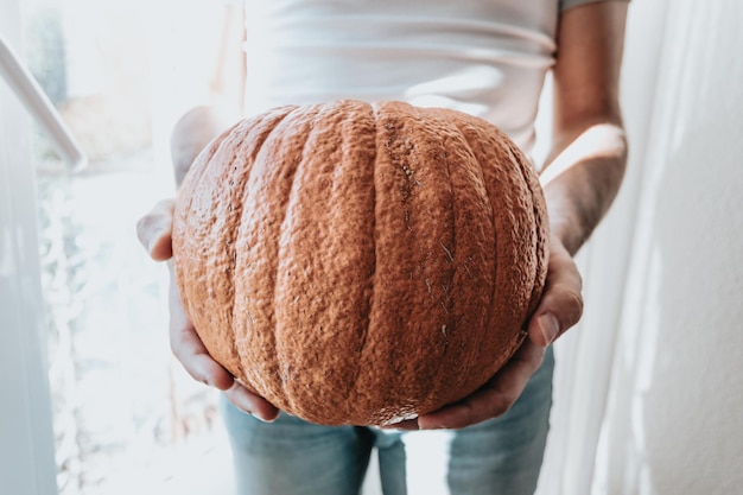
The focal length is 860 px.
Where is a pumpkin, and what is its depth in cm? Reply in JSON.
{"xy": [361, 256], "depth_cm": 67.9}
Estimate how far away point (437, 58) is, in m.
0.98
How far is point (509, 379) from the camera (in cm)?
78.2
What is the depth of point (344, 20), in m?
0.98
